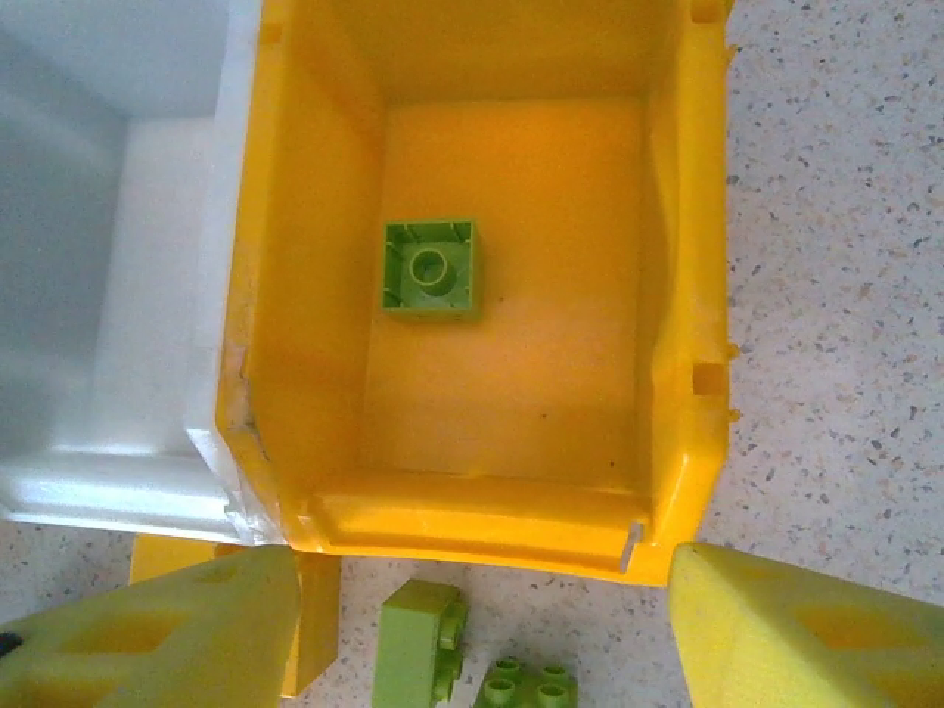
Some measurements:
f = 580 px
Question: Which side should the gripper move toward to decrease its distance from the yellow bin at 542,431?
Answer: right

Question: Given the lime green lego at 509,686, is the yellow bin at 542,431 down or up from it in the picture?
Answer: up

Question: Along the gripper's pointing axis, does a displacement of 200 mm bring the fingertips beyond the plane level with the yellow bin at 542,431? Return a boolean.
Answer: true

